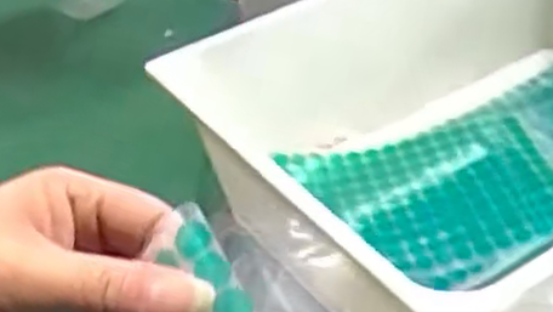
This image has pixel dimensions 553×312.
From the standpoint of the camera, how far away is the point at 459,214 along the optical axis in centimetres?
56.7

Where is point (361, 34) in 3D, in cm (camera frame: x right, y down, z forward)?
(5.9, -8.3, 62.5)

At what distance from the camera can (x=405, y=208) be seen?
0.58 metres

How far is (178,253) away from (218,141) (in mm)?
248

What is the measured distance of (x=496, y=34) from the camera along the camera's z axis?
68.8cm

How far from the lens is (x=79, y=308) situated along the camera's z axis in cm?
24.0

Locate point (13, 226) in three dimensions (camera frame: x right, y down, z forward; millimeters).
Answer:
(-72, 20, 255)

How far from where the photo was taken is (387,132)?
0.67 metres

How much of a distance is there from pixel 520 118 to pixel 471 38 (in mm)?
84

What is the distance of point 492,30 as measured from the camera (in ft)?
2.25

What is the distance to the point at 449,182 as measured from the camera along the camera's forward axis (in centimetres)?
59.7

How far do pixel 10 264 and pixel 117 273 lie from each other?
0.03m

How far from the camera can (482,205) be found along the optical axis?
56.6 centimetres

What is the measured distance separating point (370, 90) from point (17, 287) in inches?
17.17

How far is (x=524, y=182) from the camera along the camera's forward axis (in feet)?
1.90

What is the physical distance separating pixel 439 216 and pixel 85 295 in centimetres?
36.3

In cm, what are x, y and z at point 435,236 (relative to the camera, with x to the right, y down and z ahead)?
(9.8, 4.9, 54.7)

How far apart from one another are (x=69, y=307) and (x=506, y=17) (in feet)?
1.69
